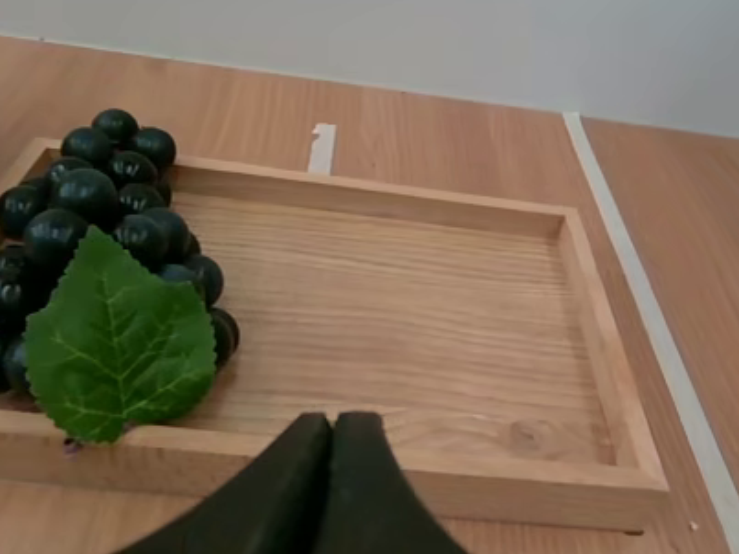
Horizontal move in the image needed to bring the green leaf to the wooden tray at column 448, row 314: right.
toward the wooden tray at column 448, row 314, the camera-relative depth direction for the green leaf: farther
